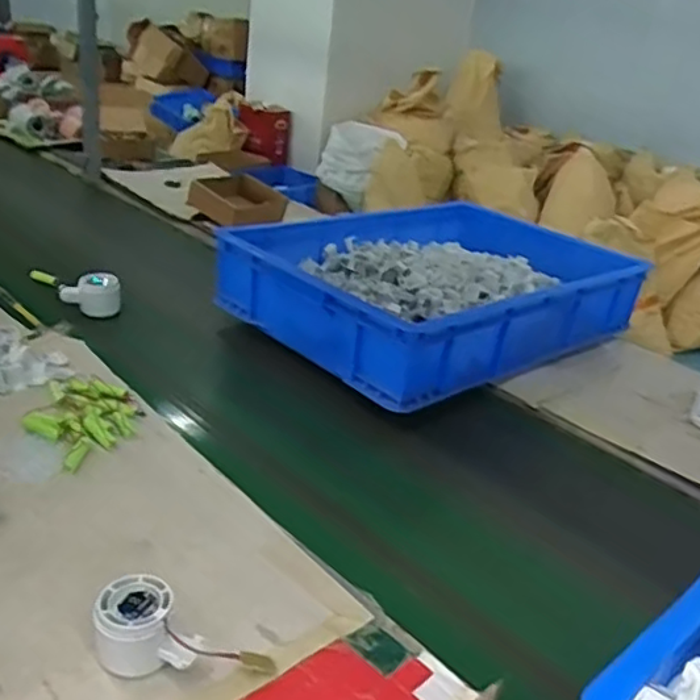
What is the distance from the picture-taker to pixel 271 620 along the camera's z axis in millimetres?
623

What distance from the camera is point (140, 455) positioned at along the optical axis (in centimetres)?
79.7

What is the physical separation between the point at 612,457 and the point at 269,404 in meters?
0.517

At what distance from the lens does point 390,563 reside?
1152 mm

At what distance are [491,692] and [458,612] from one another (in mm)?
498

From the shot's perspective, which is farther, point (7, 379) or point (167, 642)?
point (7, 379)

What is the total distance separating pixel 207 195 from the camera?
154.5 centimetres

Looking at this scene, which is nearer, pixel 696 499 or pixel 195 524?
pixel 195 524

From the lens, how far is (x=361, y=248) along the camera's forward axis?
124.6 centimetres

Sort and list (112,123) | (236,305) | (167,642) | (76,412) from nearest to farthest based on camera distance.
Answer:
(167,642) → (76,412) → (236,305) → (112,123)

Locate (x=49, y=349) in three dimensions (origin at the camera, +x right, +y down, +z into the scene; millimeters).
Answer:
(-388, -1, 965)

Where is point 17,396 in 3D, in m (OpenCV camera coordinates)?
(-0.387, 0.054, 0.870)

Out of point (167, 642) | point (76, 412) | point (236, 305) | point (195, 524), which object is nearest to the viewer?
point (167, 642)

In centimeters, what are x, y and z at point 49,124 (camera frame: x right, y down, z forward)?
(-76.8, -57.6, 191.0)

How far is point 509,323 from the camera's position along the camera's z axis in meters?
0.997

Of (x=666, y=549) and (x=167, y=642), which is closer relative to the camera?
(x=167, y=642)

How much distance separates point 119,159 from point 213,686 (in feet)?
5.033

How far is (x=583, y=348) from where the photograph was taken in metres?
1.171

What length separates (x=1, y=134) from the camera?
186.4 cm

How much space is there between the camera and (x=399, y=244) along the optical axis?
1304mm

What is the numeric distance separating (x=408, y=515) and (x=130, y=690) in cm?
60.1

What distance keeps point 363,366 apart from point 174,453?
26.2 cm

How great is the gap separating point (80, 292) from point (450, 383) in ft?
1.805
